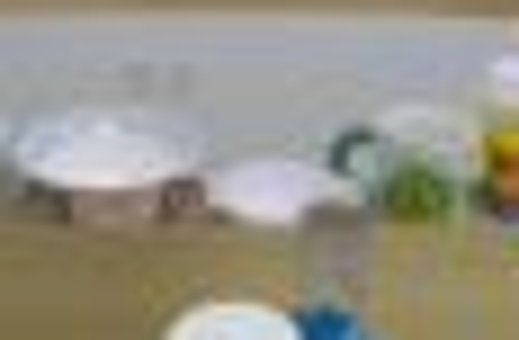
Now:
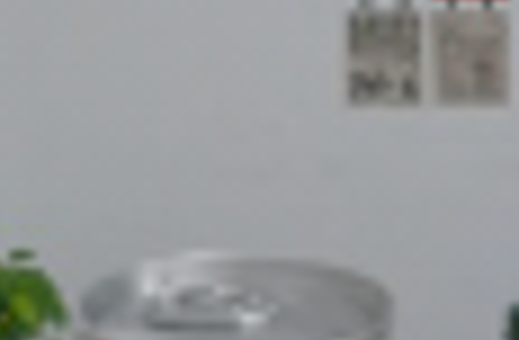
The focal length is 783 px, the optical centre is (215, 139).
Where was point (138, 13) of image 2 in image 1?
out of view
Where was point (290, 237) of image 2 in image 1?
out of view
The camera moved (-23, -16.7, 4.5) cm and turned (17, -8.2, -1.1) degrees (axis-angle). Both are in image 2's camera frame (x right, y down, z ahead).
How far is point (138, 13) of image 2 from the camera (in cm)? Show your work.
Same point in image 1: out of view, so can't triangulate
Depth by eye ~ 196.0 cm
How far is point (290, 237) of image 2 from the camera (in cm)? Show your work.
Same point in image 1: out of view, so can't triangulate
Depth by eye ~ 199.1 cm
